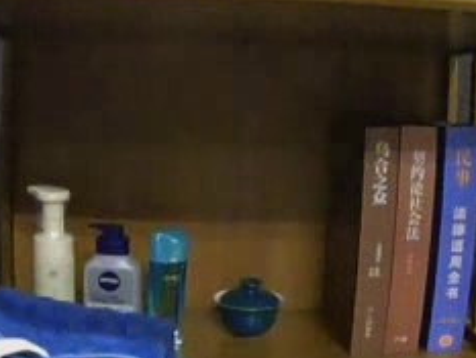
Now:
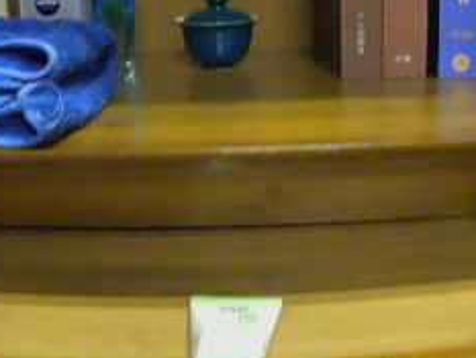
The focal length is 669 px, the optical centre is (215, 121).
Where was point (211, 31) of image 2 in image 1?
[245, 314]
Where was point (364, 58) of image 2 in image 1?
[369, 341]
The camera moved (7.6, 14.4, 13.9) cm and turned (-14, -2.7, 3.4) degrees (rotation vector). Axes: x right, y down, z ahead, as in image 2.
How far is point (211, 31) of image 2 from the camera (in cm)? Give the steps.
In image 1: (245, 314)
Lens distortion: too large to triangulate
Depth ≈ 57.3 cm
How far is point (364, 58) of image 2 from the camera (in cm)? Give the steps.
In image 1: (369, 341)
Lens distortion: too large to triangulate
Depth ≈ 53.9 cm
